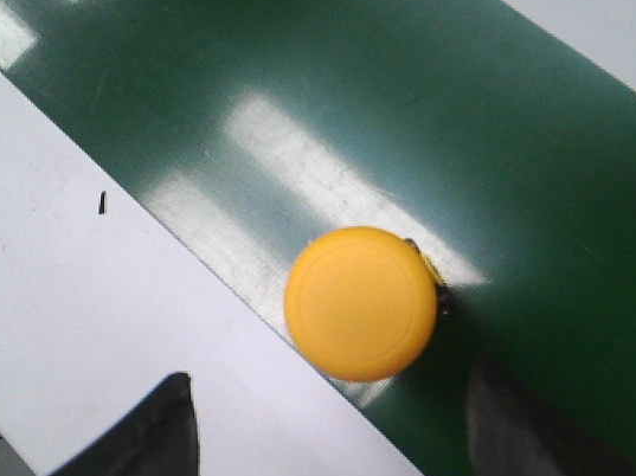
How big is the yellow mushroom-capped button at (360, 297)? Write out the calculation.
Physical size ≈ 3.3 cm
Edge pixels: (360, 227), (360, 380)
Size in pixels = 380 - 227 = 153 px
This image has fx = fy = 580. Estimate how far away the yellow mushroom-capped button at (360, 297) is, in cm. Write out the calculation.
Distance = focal length × physical size / size in pixels = 580 × 3.3 / 153 = 12.5 cm
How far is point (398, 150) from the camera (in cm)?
21.8
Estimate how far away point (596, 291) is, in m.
0.199
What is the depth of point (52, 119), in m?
0.251
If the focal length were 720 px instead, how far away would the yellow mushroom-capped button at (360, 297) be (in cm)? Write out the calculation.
Distance = focal length × physical size / size in pixels = 720 × 3.3 / 153 = 15.5 cm
